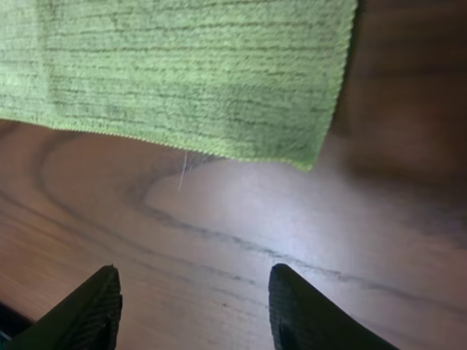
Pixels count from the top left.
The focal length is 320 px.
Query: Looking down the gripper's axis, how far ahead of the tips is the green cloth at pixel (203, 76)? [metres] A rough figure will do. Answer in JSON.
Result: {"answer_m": 0.07}
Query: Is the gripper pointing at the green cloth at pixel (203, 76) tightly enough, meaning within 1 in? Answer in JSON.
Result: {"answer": false}
